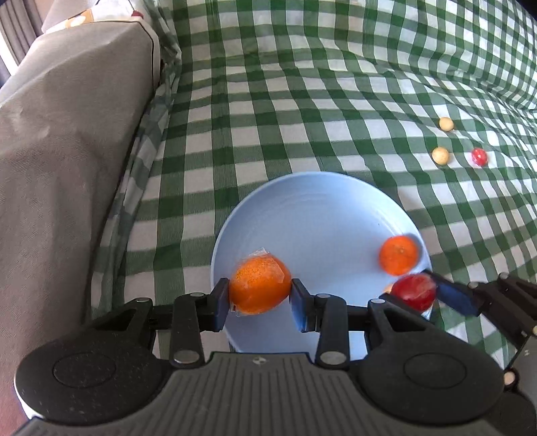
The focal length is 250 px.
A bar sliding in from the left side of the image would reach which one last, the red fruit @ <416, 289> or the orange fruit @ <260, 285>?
The red fruit.
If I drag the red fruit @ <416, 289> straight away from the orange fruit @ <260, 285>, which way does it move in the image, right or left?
Right.
